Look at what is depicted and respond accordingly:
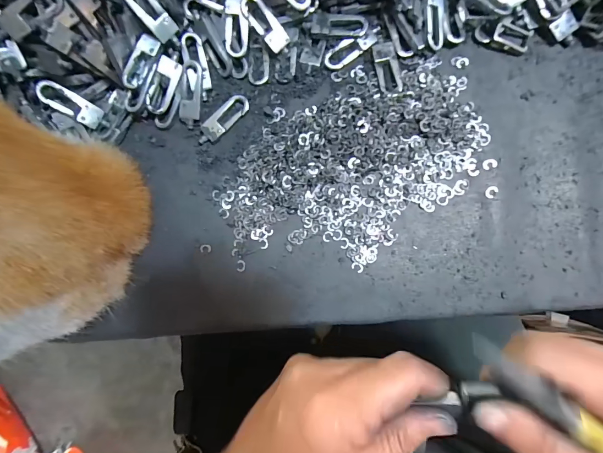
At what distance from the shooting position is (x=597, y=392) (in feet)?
0.380

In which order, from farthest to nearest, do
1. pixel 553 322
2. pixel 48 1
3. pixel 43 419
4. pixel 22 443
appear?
1. pixel 43 419
2. pixel 22 443
3. pixel 553 322
4. pixel 48 1

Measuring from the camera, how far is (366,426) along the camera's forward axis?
13.0 centimetres

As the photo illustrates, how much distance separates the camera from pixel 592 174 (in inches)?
8.32

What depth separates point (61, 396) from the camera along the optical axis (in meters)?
1.056

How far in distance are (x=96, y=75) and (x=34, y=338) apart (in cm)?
17.5

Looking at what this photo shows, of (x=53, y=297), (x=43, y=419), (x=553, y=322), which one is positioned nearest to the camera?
(x=53, y=297)

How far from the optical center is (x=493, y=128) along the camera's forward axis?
0.220 m

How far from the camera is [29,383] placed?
1.024m

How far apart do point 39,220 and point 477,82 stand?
0.269m

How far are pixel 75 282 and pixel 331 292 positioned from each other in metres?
0.153

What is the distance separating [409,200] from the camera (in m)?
0.222

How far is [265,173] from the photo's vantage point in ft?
0.731

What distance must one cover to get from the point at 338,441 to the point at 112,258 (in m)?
0.166

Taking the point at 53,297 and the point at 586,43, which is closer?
the point at 53,297

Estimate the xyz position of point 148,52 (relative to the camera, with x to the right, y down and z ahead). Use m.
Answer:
(-0.105, -0.119, 0.227)

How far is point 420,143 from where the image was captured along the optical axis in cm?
22.3

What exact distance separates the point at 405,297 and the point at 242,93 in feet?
0.605

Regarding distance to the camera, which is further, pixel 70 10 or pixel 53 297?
pixel 70 10

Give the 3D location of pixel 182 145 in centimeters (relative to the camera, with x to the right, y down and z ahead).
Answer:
(-8.8, -6.0, 24.3)

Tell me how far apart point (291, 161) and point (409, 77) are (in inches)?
4.01

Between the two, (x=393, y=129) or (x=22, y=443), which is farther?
(x=22, y=443)

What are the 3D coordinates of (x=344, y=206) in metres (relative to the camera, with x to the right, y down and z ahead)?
(0.030, -0.013, 0.225)
